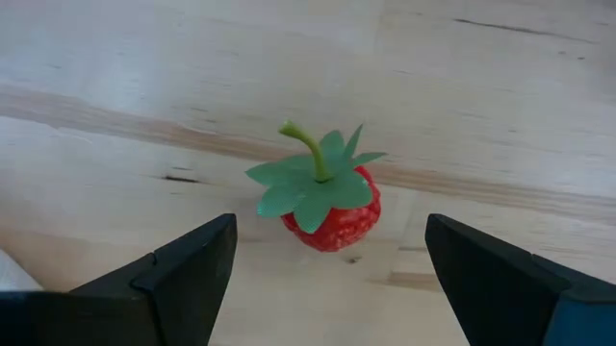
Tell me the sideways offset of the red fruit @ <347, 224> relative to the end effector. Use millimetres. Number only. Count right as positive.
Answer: 1
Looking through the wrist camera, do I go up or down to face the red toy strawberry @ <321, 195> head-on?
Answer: up
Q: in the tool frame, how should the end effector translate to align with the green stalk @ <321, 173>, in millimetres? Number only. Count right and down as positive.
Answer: [-7, -24]
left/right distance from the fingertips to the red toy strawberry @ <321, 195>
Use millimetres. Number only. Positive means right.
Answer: -7
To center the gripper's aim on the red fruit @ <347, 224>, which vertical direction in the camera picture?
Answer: up
